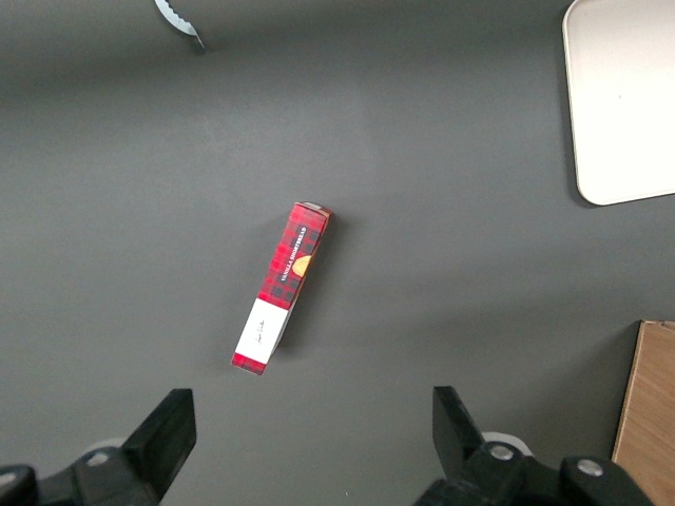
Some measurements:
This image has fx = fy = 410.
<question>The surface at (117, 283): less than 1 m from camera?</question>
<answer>Yes.</answer>
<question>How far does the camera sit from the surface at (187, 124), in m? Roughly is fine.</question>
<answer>Approximately 0.54 m.</answer>
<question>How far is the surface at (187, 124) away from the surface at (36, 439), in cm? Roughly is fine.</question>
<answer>Approximately 53 cm.</answer>
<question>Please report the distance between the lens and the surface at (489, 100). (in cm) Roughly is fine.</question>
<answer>Approximately 53 cm.</answer>
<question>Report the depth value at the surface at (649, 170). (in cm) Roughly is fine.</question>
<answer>Approximately 54 cm.</answer>
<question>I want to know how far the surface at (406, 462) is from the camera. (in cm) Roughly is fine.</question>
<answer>Approximately 62 cm.</answer>
